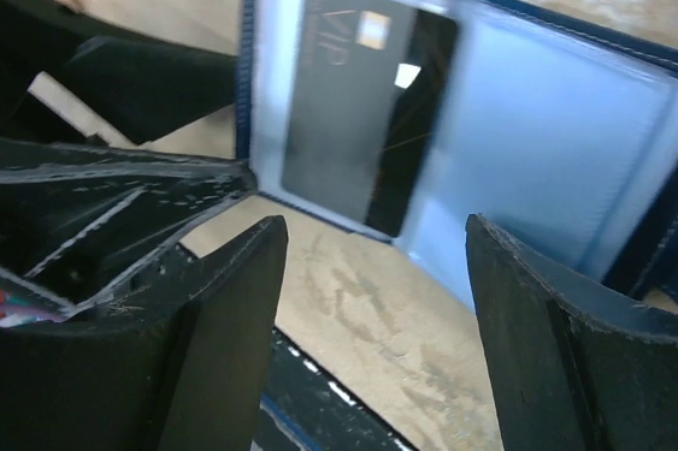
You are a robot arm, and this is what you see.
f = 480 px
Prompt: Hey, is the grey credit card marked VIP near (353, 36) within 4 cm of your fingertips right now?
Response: Nope

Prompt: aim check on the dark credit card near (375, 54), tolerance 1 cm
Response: Nope

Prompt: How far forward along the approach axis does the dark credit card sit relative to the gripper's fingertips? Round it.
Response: 5 cm

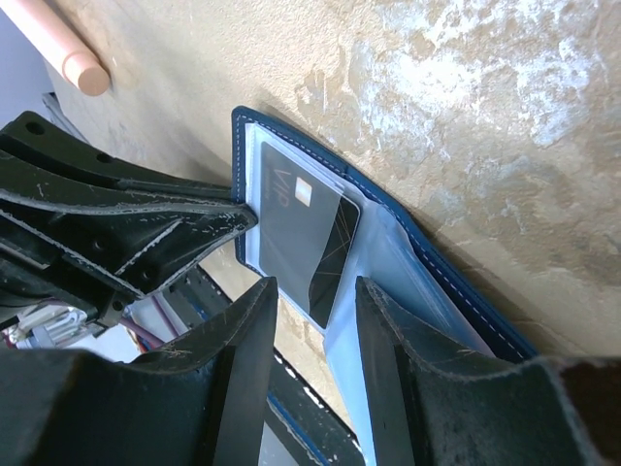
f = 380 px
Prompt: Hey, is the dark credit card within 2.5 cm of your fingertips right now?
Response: Nope

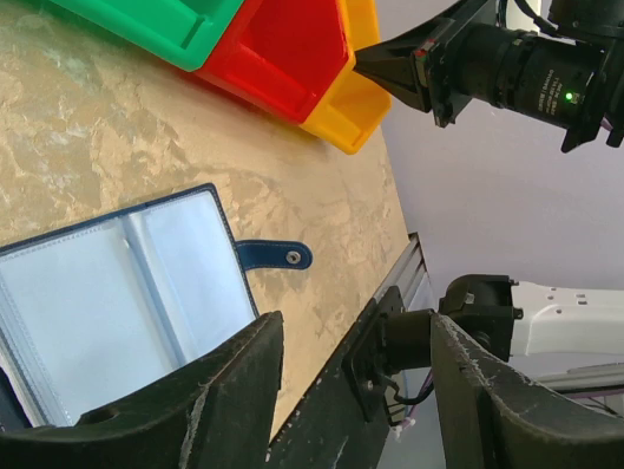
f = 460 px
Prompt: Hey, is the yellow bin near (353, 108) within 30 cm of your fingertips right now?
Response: Nope

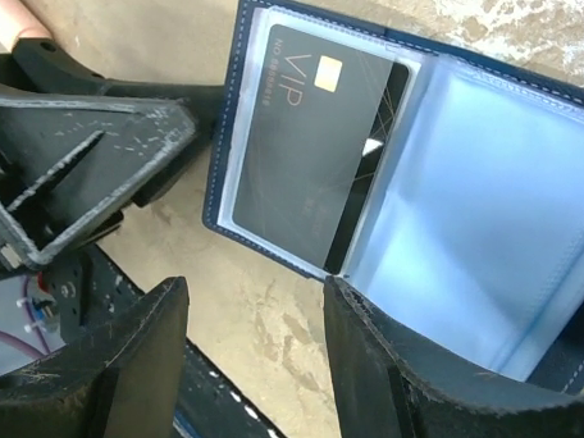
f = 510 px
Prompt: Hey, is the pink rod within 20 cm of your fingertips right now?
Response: Nope

